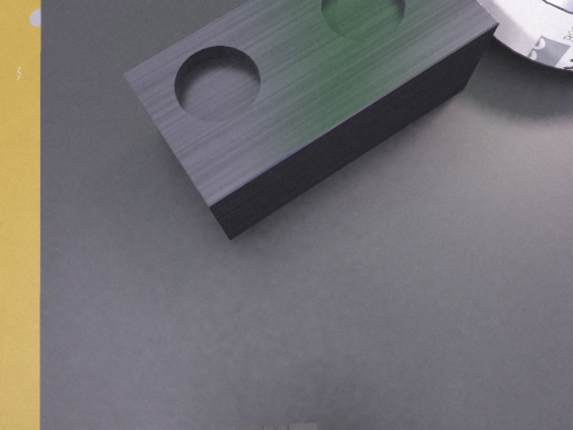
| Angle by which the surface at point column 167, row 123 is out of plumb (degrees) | 90 |
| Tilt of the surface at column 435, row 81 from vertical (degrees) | 0 |
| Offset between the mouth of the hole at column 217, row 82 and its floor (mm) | 6 |
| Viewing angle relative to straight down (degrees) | 17 |
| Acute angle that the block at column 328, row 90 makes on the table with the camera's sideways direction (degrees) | 34 |
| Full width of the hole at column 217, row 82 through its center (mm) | 26 |
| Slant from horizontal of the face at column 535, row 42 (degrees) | 90 |
